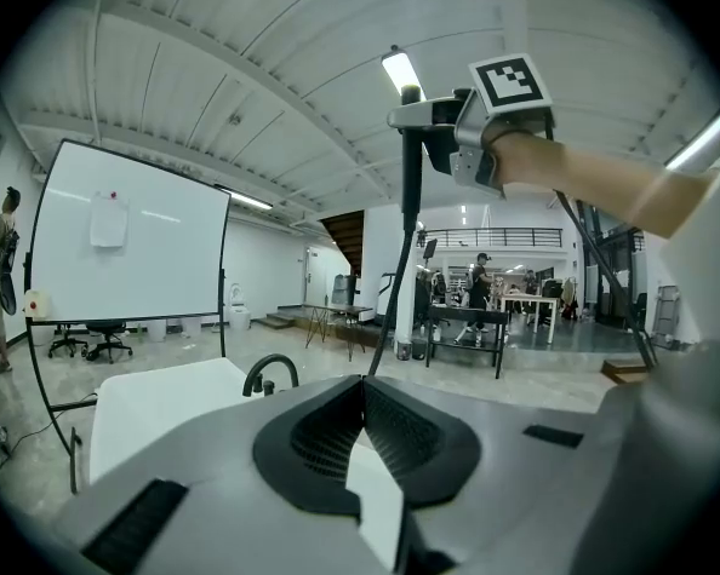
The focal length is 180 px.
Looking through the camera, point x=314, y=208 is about 3.84 m away.
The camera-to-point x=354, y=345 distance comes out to 3.31 m.
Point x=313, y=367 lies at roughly 2.30 m from the camera.
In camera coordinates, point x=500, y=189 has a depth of 0.17 m.
